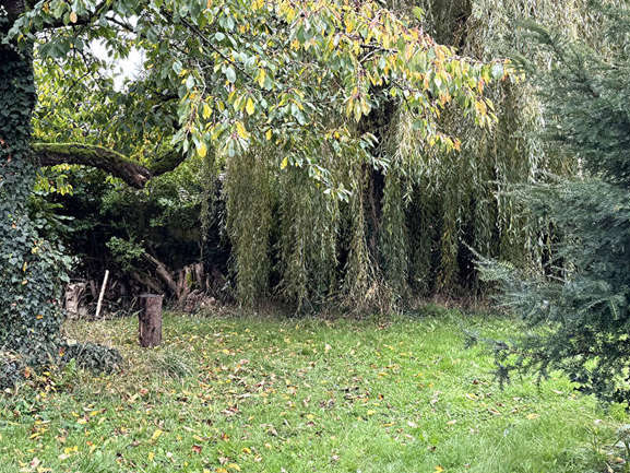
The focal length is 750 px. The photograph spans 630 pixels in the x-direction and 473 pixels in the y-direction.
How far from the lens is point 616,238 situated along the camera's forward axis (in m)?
3.32

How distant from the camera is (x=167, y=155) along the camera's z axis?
7.45m

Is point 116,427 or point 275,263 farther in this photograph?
point 275,263

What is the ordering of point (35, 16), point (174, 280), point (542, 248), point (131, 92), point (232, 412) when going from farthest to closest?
point (174, 280) → point (542, 248) → point (131, 92) → point (232, 412) → point (35, 16)

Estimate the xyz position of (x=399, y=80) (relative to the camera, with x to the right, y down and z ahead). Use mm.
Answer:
(593, -1121, 5373)

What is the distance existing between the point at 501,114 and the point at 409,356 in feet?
8.43

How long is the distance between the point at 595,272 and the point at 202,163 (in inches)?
231

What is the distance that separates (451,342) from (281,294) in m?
2.36

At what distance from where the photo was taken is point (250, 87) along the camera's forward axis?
4.41m

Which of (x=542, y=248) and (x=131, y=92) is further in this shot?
(x=542, y=248)

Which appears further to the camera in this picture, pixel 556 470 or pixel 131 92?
pixel 131 92

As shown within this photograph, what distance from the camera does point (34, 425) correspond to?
14.9 feet

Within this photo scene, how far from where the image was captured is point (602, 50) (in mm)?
7125

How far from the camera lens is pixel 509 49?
387 centimetres

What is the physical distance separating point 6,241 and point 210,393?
183cm

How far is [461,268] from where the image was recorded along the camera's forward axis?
29.1 ft

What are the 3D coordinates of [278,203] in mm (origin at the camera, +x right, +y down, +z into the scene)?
(-419, -377, 8480)

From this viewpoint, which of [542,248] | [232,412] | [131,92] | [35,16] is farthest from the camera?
[542,248]

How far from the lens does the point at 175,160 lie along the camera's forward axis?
7008 mm

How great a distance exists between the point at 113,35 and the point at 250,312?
14.8 ft

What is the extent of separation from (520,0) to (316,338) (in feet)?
12.4

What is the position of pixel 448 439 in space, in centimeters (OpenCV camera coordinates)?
(76, 118, 464)

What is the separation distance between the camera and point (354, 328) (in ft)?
26.2
